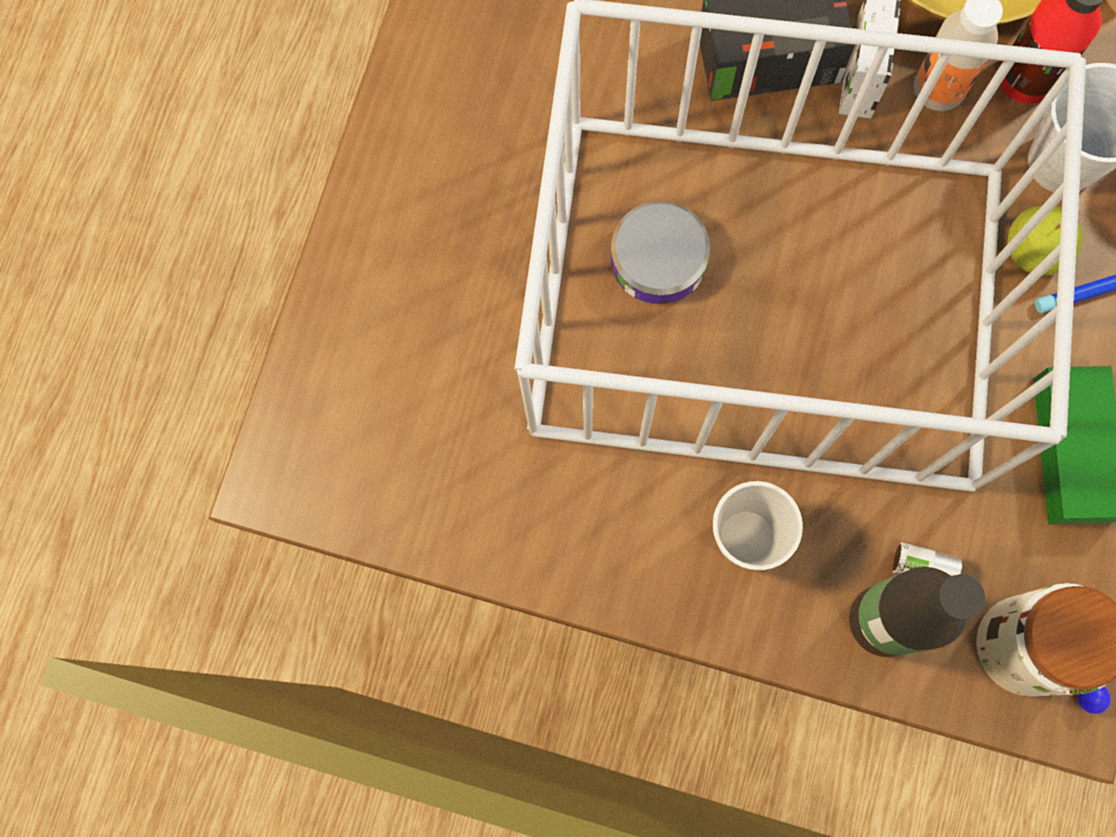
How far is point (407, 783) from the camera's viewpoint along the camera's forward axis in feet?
2.927

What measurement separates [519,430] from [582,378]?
0.729 feet

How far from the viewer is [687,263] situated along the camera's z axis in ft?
3.728

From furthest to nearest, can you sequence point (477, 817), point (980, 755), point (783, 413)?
point (980, 755), point (783, 413), point (477, 817)

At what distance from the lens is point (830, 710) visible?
1948 mm

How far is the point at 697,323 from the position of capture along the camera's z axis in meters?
1.161

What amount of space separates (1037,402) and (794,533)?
0.259 m

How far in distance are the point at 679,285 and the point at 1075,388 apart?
0.339 m

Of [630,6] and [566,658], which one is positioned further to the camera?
[566,658]

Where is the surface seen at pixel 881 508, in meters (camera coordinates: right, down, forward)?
(0.273, 0.076, 1.123)

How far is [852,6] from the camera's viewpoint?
1.224 metres

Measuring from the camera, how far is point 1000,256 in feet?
3.658

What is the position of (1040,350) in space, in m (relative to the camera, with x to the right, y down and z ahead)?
(0.417, -0.059, 1.150)

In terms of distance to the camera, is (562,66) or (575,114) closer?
(562,66)

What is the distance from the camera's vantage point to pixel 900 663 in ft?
3.591

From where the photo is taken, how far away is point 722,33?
1.142 meters

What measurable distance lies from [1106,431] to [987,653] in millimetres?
209
